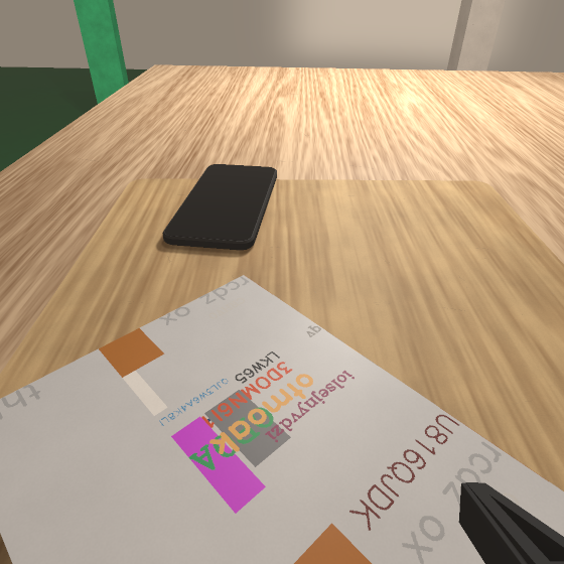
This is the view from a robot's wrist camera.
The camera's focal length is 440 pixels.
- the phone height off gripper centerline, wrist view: Up by 8.1 cm
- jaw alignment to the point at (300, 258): Right by 2.9 cm, then up by 4.2 cm
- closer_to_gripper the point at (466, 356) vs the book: The book
